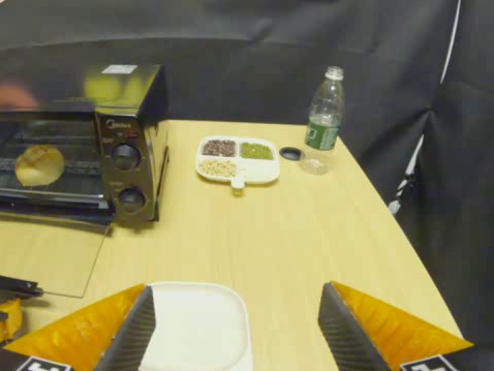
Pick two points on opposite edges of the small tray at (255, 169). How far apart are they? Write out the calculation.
Real size ≈ 15.5 cm
Edges: (196, 159), (279, 166)
Apparent size = √((279 − 196)² + (166 − 159)²) = 83 px
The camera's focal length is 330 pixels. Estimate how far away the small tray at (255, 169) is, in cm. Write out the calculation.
Depth = focal length × real size ÷ apparent size = 330 × 15.5 ÷ 83 = 61.6 cm
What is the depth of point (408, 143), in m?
1.009
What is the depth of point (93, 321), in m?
0.106
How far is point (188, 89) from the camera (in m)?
0.902
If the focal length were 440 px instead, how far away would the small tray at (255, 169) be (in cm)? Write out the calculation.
Depth = focal length × real size ÷ apparent size = 440 × 15.5 ÷ 83 = 82.2 cm
